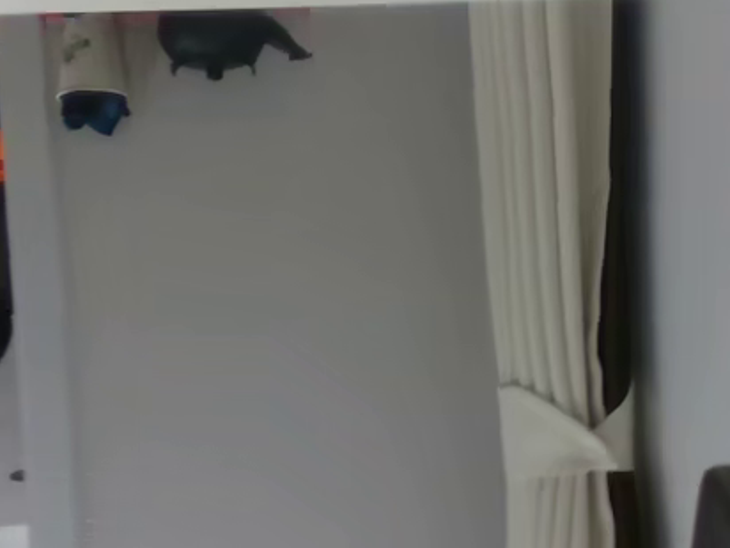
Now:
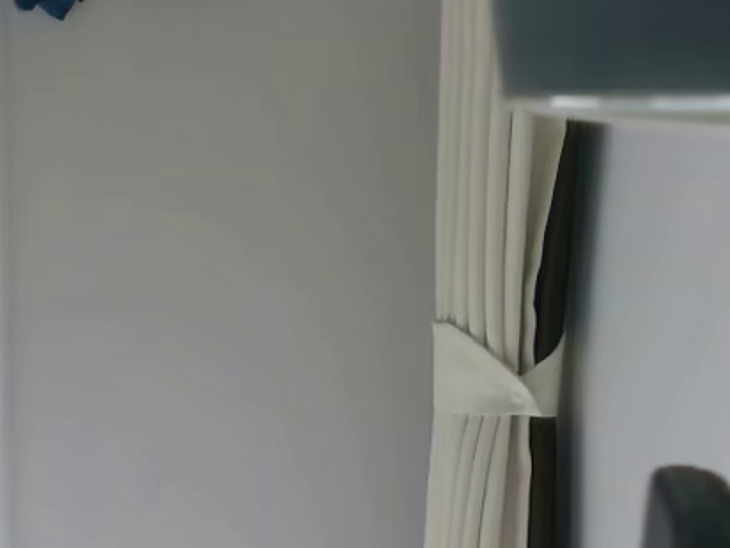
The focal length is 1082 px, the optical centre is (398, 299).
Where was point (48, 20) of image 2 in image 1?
[97, 137]
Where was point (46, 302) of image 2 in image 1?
[112, 409]
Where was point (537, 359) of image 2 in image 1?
[607, 409]
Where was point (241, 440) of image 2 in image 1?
[314, 532]
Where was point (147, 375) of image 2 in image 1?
[215, 473]
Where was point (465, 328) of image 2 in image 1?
[530, 387]
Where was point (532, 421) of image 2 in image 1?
[609, 475]
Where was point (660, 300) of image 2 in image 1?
[728, 325]
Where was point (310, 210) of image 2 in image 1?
[363, 292]
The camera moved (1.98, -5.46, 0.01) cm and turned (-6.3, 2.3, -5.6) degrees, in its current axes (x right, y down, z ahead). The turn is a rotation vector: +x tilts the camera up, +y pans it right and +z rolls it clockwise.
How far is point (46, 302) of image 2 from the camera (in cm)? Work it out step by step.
In image 1: (112, 409)
Lens distortion: small
Without the rotation = (112, 409) rotated by (6.3, -2.3, 5.6) degrees = (63, 260)
Parallax in y = 260 - 302 = -42 px
Pixels from centre = 260 - 299 = -39 px
Depth = (focal length * move down - pixels from centre * move ahead) / parallax = (1082 * (-5.46) - (-39) * 0.01) / (-42) = (-5907.72 - (-0.39)) / (-42) = -5907.33 / (-42) = 140.7 cm
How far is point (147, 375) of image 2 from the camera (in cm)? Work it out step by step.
In image 1: (215, 473)
Lens distortion: small
Without the rotation = (215, 473) rotated by (6.3, -2.3, 5.6) degrees = (162, 333)
Parallax in y = 333 - 375 = -42 px
Pixels from centre = 333 - 299 = 34 px
Depth = (focal length * move down - pixels from centre * move ahead) / parallax = (1082 * (-5.46) - 34 * 0.01) / (-42) = (-5907.72 - 0.34) / (-42) = -5908.06 / (-42) = 140.7 cm
